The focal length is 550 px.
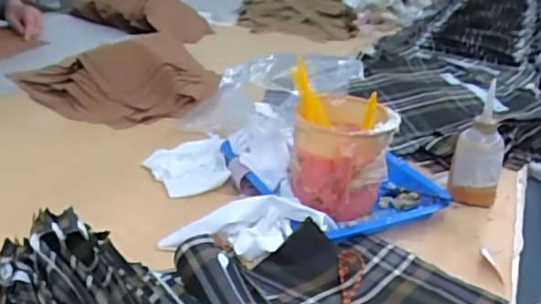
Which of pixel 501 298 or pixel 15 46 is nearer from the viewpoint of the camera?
pixel 501 298

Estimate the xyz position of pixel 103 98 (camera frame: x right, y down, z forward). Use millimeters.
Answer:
(-276, -90, 929)

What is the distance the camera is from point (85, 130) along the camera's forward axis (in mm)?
873

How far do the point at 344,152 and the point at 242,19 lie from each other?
0.99 metres

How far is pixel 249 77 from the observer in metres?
0.66

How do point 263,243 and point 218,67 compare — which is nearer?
point 263,243

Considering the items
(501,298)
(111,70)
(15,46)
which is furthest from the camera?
(15,46)

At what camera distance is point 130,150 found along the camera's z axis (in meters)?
0.83

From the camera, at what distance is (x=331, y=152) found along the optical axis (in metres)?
0.63

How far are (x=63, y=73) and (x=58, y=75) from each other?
13mm

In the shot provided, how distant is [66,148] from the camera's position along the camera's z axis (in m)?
0.81

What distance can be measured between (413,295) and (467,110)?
1.545 feet

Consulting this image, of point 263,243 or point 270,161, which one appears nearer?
point 263,243

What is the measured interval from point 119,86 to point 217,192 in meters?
0.33

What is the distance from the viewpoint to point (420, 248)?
2.040 ft

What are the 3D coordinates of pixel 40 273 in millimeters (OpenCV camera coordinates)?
(-181, 96, 445)

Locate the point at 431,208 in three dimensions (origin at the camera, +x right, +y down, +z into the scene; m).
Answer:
(0.194, 0.068, 0.661)

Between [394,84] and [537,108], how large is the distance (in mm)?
265

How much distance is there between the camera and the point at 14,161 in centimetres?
75.3

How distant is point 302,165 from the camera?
0.66 m

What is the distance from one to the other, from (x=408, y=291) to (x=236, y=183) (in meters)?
0.27

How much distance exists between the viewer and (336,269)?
58.4 centimetres

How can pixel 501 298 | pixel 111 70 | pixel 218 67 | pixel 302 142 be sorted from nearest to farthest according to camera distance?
pixel 501 298 < pixel 302 142 < pixel 111 70 < pixel 218 67
